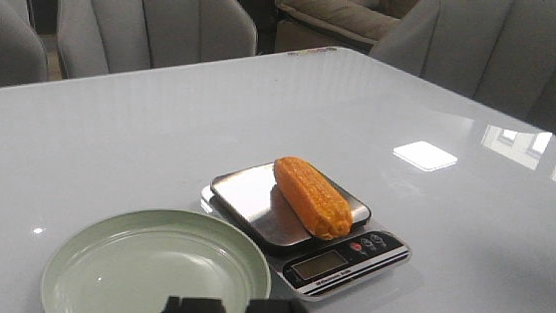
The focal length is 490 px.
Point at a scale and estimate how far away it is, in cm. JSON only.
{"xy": [320, 268], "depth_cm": 46.3}
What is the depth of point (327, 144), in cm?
73.6
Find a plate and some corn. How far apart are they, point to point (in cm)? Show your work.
Plate: at (110, 281), depth ≈ 44.9 cm
Corn: at (320, 206), depth ≈ 45.8 cm
Offset in the image plane ≈ 20.6 cm
Depth offset = 45.8 − 44.9 = 0.9 cm
Distance = √(offset in the image plane² + depth offset²) = √(20.6² + 0.9²) = 20.6 cm
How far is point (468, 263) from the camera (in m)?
0.53
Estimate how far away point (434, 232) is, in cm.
56.9
